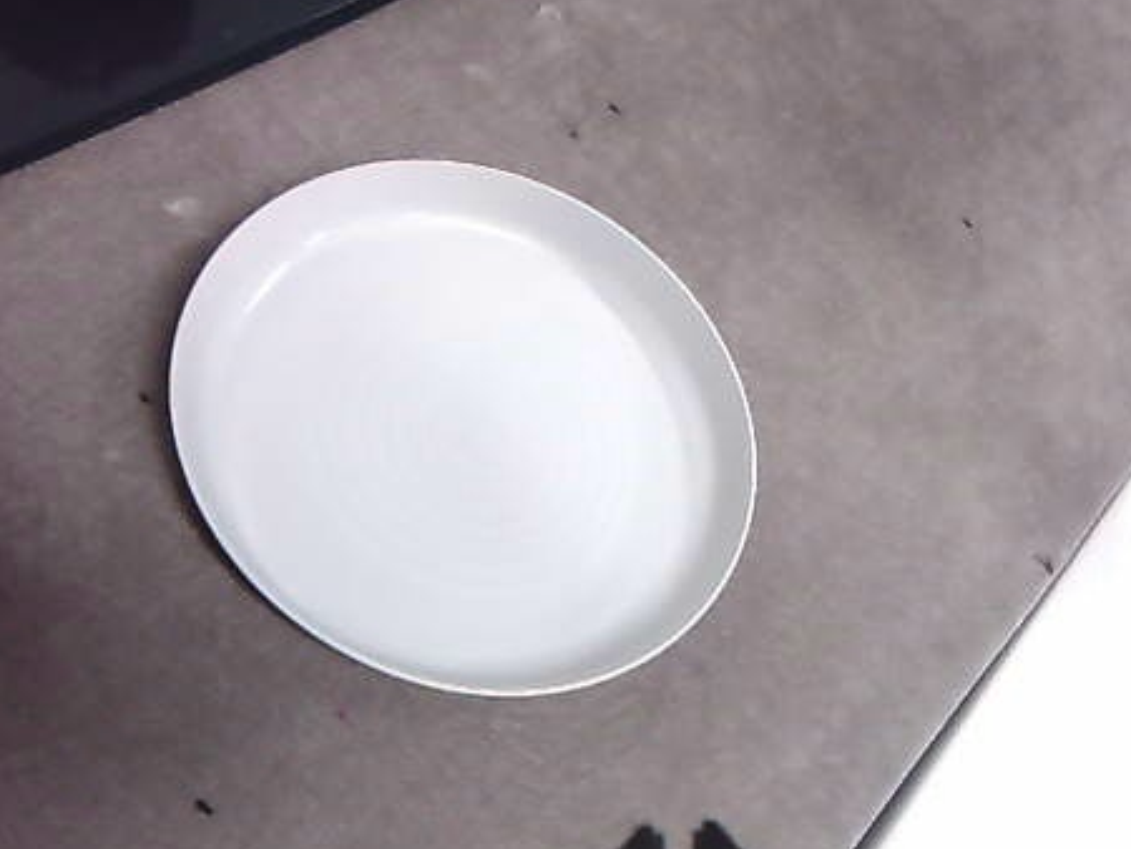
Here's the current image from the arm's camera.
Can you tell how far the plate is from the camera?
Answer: ~38 cm.
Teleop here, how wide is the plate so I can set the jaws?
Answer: ~19 cm.
